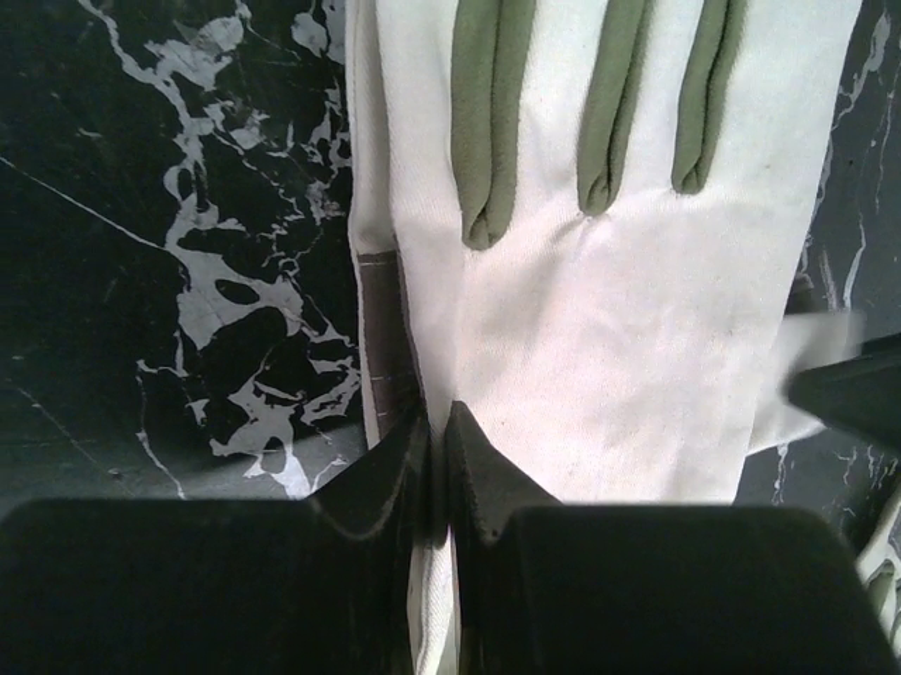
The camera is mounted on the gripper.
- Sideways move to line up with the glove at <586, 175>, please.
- Something like 4.2 centimeters right.
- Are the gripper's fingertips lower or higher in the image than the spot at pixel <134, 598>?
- The gripper's fingertips are higher in the image.
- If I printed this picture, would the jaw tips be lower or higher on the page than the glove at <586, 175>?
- The jaw tips are lower in the picture.
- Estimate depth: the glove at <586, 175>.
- Its depth is about 15.6 centimeters.
